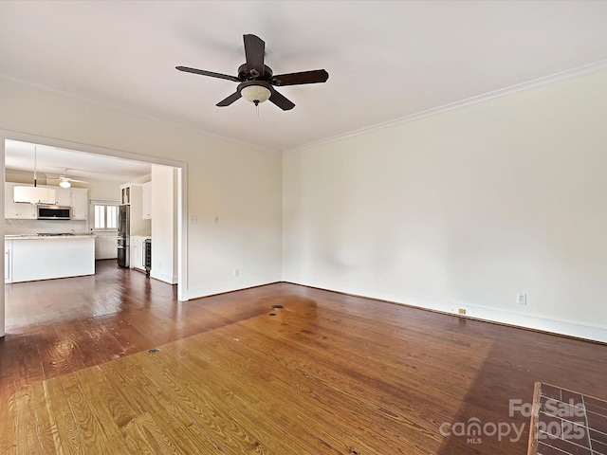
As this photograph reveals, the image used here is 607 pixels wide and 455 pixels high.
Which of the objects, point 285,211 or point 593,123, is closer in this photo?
point 593,123

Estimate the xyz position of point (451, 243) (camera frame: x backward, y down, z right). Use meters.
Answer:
(-3.78, 0.21, 2.01)

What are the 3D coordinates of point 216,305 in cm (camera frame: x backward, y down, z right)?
(-420, 118, -131)

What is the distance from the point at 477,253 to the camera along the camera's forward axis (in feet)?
11.7

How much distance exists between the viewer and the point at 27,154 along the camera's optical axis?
6.05 metres

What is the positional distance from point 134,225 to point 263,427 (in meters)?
7.62

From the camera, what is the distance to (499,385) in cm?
211

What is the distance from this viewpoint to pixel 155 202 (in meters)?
6.38

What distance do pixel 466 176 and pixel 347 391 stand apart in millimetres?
3047

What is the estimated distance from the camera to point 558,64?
2.78 m

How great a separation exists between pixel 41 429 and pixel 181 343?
1.26m

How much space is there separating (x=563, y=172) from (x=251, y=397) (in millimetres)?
3791

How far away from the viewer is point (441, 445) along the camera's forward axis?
5.07ft

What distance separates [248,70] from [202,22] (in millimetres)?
475

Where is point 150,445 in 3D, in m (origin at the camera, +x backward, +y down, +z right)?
(-1.53, 1.20, -0.84)

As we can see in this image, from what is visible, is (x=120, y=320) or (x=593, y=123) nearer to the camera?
(x=593, y=123)

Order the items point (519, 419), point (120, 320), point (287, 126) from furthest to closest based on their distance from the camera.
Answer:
point (287, 126)
point (120, 320)
point (519, 419)

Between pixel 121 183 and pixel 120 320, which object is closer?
pixel 120 320

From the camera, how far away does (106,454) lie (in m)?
1.46

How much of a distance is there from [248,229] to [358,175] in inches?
89.9

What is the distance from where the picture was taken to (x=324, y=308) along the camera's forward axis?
4090 mm

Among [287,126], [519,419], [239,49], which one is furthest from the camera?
[287,126]

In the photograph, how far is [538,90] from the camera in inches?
123
